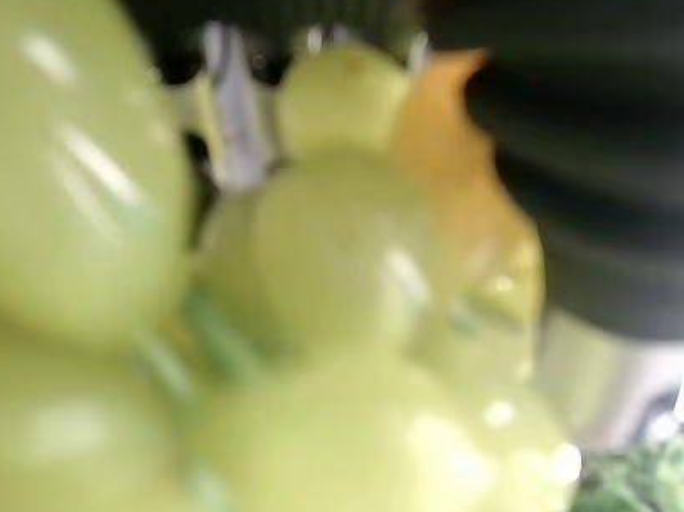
camera to point <373, 332> distance pls
(in cm) Digits only. 6.3
Which sits closer to the camera, point <390, 14> or point <649, 74>, in this frame? point <649, 74>
How far does point <553, 401> lie from the point of view of this shot, in cm? Digits only. 7.9
Give the depth of point <379, 226> relative to the camera. (in cm) Digits only. 6.5
What's the distance to point <219, 234> from the camera position, in cm? Digits only. 6.9
